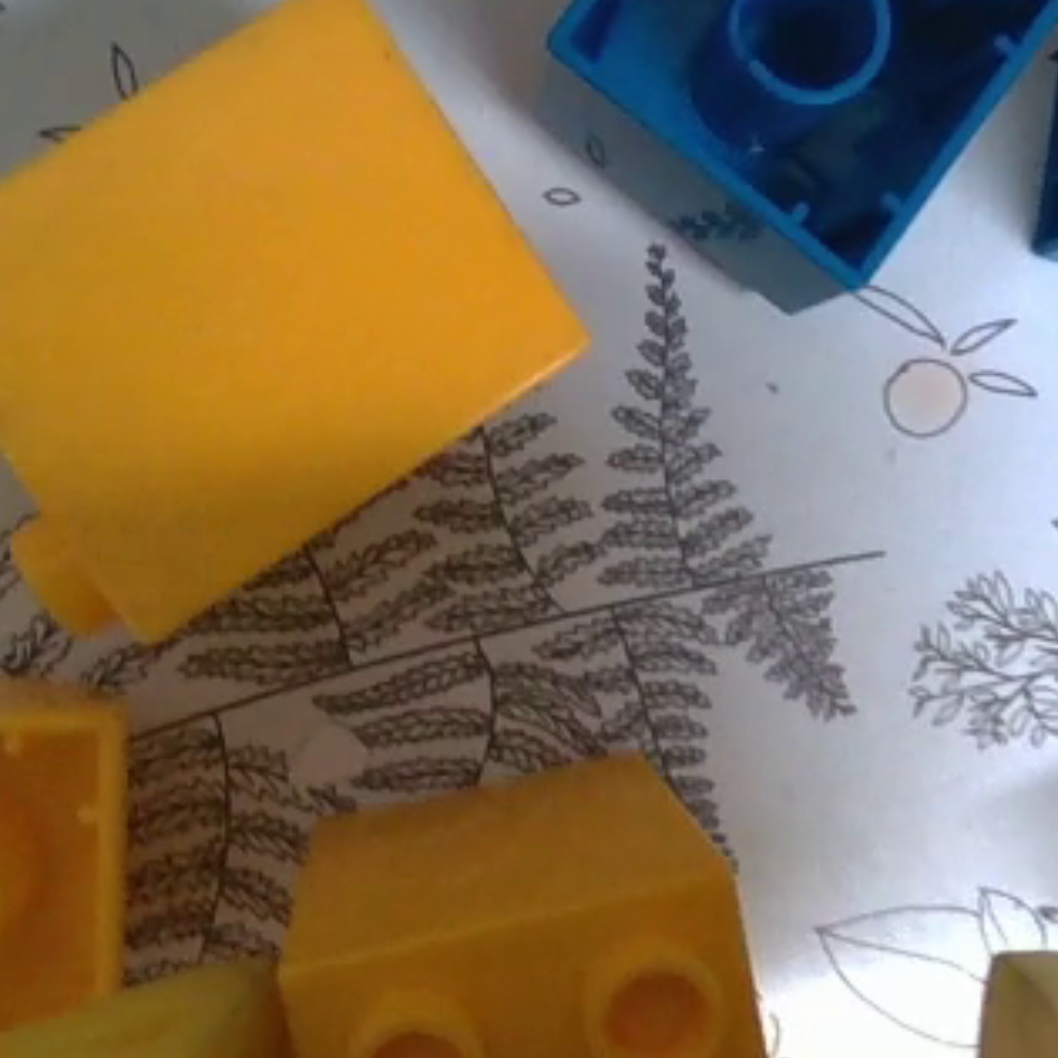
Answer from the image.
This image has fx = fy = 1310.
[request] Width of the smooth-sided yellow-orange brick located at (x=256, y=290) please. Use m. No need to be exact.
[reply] 0.04 metres
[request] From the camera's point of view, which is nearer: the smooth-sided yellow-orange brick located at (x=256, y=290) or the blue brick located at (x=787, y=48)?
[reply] the smooth-sided yellow-orange brick
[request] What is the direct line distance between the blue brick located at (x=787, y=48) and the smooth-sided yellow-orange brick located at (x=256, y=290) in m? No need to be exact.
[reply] 0.05 metres
